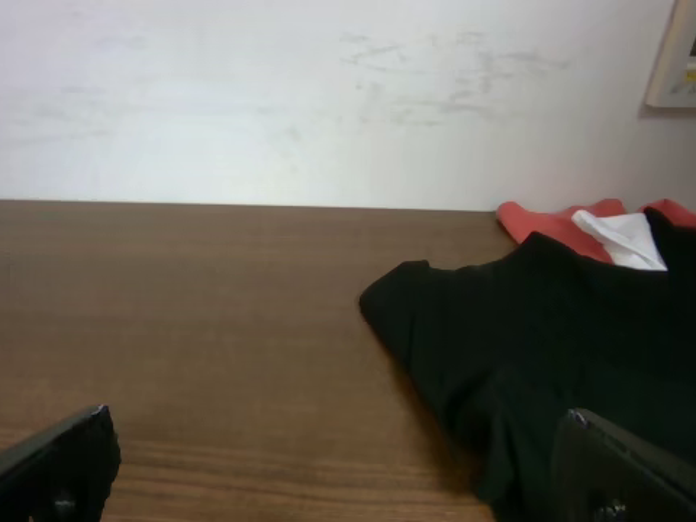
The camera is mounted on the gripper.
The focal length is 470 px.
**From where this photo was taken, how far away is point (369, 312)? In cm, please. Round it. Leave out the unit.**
41

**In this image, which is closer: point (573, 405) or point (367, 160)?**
point (573, 405)

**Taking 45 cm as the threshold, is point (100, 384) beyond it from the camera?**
no

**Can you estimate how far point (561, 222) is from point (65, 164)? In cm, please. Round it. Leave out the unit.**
64

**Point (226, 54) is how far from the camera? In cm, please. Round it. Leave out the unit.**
54

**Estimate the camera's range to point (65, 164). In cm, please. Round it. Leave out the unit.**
61

